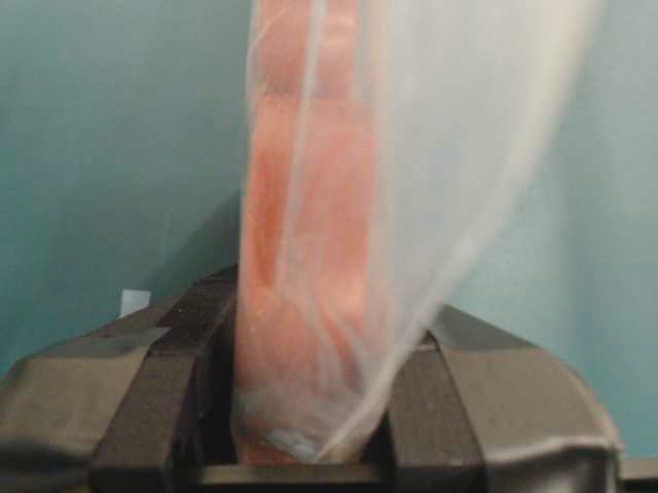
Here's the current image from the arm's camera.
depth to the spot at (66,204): 16 centimeters
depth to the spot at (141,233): 16 centimeters
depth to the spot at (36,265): 15 centimeters
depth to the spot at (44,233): 16 centimeters
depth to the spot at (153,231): 16 centimeters
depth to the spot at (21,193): 16 centimeters
